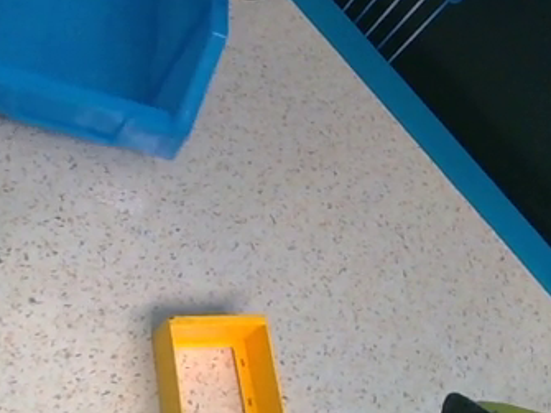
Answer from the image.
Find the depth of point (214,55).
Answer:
About 39.4 centimetres
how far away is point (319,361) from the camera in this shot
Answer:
About 44.2 centimetres
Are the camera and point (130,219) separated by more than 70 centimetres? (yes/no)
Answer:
No
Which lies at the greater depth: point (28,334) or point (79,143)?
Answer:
Point (79,143)
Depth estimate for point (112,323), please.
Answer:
About 37.9 centimetres
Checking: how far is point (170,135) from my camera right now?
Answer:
About 40.8 centimetres
